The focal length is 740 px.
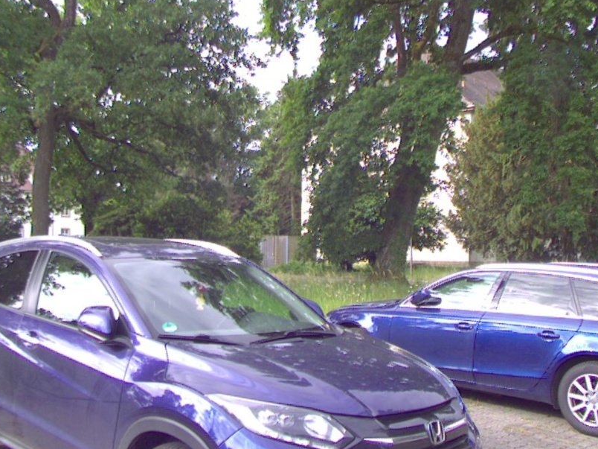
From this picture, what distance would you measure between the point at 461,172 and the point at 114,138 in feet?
81.7

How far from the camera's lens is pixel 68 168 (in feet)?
95.7

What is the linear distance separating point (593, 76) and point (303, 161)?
11958mm

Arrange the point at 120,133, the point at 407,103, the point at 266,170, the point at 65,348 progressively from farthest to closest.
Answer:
the point at 266,170 → the point at 120,133 → the point at 407,103 → the point at 65,348

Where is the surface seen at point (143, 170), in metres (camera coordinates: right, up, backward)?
(-6.19, 2.04, -28.78)

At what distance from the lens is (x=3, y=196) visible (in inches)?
1660

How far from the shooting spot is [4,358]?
4473 mm

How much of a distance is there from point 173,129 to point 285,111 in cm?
763

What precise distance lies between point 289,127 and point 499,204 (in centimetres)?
1785

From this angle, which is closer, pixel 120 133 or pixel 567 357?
pixel 567 357

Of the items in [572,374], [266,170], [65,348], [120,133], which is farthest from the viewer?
[266,170]

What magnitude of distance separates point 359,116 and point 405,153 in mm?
1864

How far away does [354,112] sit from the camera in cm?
2462

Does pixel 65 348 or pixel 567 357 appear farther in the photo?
pixel 567 357

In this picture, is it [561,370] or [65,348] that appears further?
[561,370]

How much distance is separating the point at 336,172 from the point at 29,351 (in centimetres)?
1950

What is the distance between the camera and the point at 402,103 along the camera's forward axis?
72.3 ft

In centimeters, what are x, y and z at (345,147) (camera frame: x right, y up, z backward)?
(141, 234, -2368)

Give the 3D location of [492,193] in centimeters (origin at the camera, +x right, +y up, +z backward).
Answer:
(1069, 164, -4290)

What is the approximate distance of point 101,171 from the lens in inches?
1161

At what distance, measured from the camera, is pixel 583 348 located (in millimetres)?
6741

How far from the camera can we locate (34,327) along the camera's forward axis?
4.23 meters

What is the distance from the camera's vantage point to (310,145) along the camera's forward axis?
90.8ft
